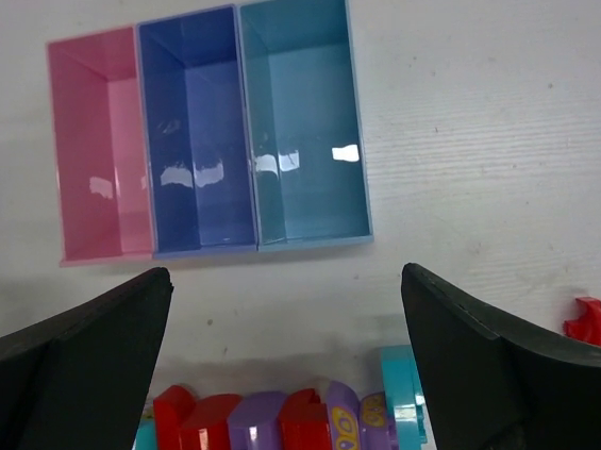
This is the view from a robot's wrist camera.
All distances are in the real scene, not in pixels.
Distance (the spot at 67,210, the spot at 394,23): 287 millimeters
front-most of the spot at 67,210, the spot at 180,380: the spot at 67,210
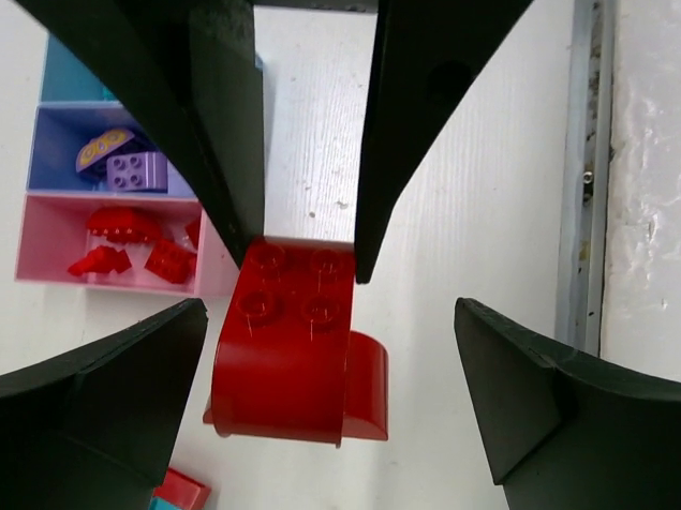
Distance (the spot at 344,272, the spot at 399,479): 287 millimeters
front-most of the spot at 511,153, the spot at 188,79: the spot at 188,79
